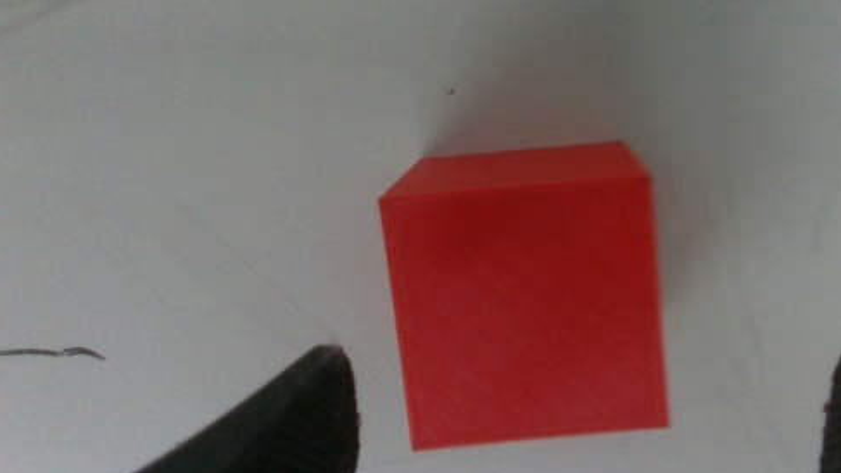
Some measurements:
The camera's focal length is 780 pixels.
### To keep a tool well away from the red cube at (x=520, y=294), on which side of the short dark squiggle should it wait, left or right in the image?
Left.

### To put a marker next to the red cube at (x=520, y=294) on the side nearest the short dark squiggle, should it go on the right or left of the red cube at (x=520, y=294) in the photo?
Left.

